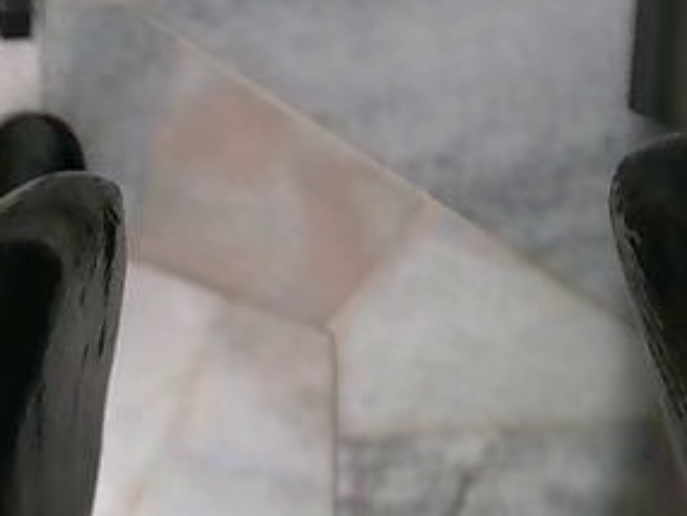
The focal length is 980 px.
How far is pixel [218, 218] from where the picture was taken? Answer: approx. 66.7 cm
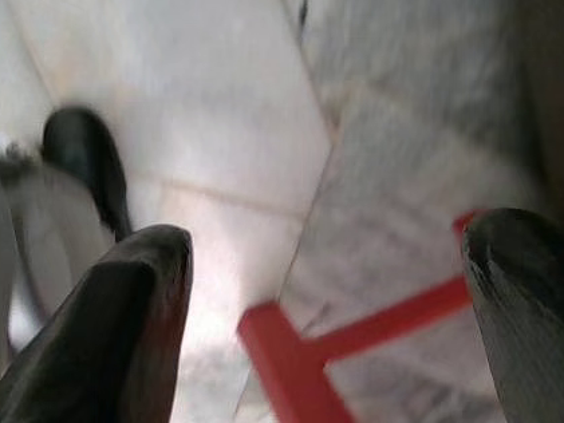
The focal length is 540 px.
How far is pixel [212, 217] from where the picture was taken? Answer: approx. 61.1 cm
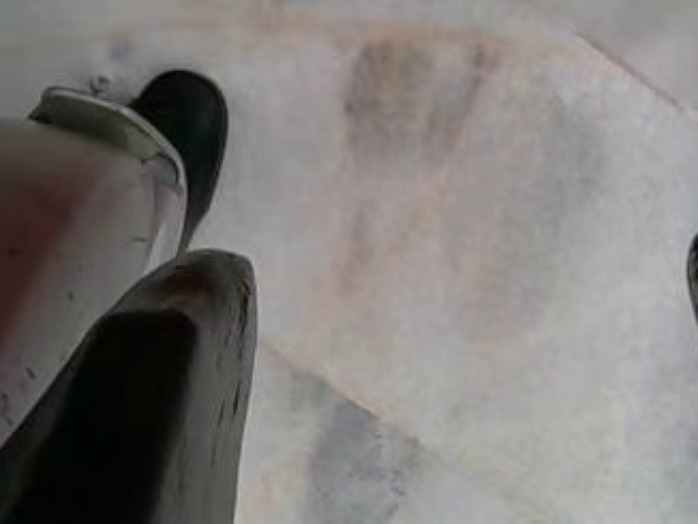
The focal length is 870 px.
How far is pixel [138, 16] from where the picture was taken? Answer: approx. 60.8 cm
